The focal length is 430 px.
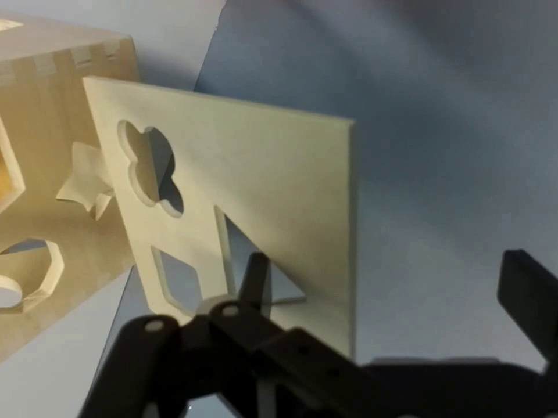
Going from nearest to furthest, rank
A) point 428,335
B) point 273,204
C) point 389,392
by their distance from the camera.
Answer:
1. point 389,392
2. point 273,204
3. point 428,335

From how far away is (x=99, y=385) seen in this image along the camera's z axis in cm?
8.9

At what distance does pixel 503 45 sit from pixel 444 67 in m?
0.045

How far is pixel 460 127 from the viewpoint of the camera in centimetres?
34.3

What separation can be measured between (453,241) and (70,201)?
29.8cm

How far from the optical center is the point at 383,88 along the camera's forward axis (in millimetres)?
361

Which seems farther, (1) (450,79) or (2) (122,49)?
(1) (450,79)

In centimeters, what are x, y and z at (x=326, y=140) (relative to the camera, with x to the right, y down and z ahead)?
(1.3, -1.9, 11.9)

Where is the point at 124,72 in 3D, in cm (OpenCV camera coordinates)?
(-8.3, -7.4, 23.8)

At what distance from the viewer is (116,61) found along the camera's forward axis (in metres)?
0.232

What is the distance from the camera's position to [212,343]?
113 millimetres

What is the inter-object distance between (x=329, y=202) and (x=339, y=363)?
2.12 inches

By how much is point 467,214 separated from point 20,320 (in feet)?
1.068

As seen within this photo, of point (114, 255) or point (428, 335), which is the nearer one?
point (114, 255)

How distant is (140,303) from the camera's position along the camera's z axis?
49.6cm

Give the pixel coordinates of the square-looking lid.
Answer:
(242, 173)

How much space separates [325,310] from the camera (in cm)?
15.2

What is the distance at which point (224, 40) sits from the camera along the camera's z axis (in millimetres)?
455
